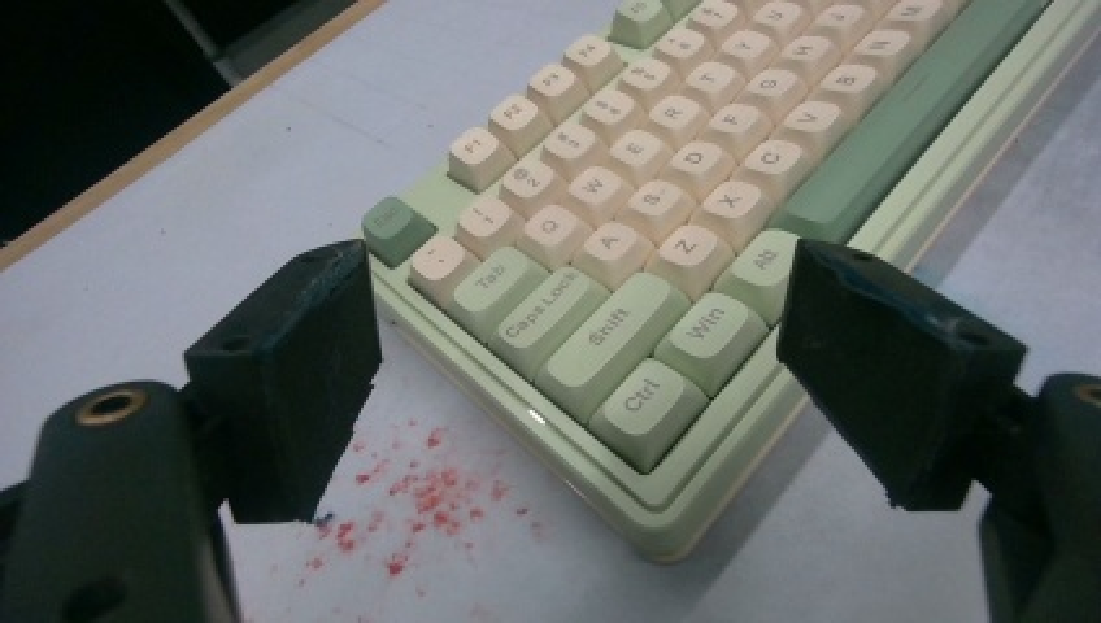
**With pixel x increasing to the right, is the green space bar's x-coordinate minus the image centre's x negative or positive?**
positive

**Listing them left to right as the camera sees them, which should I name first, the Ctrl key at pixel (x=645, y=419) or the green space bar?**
the Ctrl key

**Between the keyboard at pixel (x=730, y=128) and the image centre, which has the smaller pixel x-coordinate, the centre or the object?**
the centre

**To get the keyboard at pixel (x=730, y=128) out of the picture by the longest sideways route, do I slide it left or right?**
left

